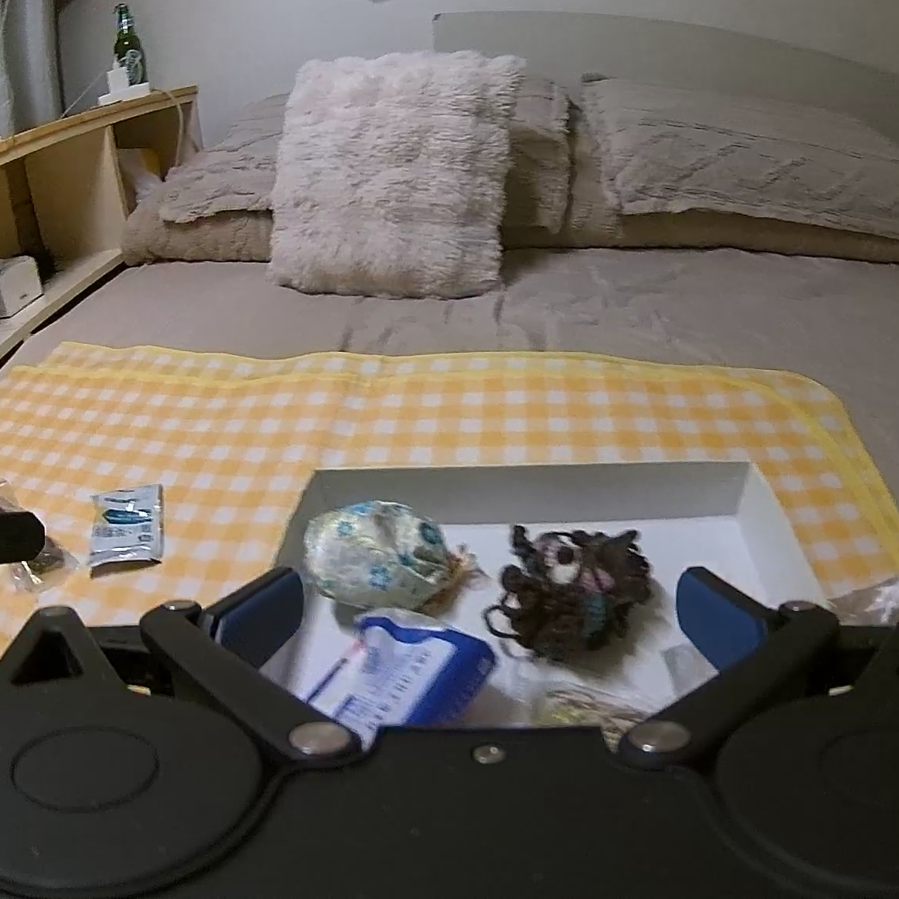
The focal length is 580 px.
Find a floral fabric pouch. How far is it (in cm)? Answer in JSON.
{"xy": [372, 552], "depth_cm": 33.6}
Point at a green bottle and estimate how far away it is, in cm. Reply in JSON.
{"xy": [126, 47], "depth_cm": 89.6}
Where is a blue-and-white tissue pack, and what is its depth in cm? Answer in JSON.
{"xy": [416, 674], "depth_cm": 24.4}
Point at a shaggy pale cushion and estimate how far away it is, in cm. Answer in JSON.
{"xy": [397, 184], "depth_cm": 70.5}
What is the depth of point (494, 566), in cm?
38.0
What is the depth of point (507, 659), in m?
0.320
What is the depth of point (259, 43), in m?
0.986
